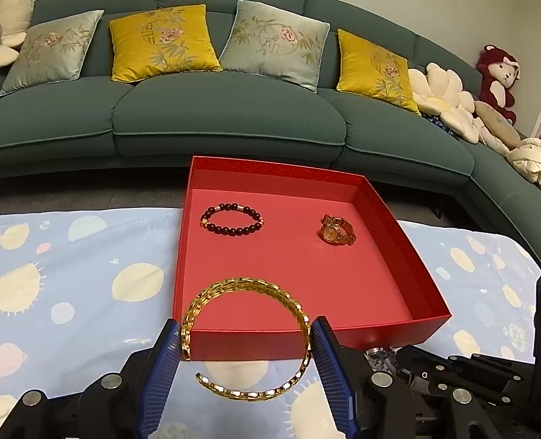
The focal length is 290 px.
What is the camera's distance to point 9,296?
18.3cm

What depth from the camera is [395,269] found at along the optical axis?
30.9cm

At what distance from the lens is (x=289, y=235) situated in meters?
0.335

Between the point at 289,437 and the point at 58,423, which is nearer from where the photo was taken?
the point at 58,423

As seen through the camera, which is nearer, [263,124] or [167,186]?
[263,124]

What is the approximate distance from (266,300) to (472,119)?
6.153 feet

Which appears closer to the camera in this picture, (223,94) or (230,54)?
(223,94)

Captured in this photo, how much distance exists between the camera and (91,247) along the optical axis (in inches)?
10.06

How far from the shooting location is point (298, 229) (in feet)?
1.141

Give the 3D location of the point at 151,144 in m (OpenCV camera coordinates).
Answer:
(-0.328, -0.218, 0.740)

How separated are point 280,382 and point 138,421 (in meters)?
0.161

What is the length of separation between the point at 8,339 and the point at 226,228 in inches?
10.03

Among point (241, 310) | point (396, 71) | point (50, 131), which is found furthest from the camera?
point (396, 71)

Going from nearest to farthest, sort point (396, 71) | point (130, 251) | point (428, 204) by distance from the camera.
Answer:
point (130, 251)
point (396, 71)
point (428, 204)

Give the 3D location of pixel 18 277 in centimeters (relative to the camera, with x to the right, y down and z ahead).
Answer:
(-25.4, 5.0, 20.2)

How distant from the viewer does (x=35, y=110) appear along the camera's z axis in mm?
625

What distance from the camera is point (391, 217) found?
1.077ft

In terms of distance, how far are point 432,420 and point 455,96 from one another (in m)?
1.815

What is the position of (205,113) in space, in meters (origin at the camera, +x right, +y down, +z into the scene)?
(-0.175, -0.299, 0.750)

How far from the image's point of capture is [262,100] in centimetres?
83.1

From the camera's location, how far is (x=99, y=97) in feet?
2.344

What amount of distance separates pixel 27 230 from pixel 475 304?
1.904 feet

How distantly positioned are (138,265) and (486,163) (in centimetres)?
138.5
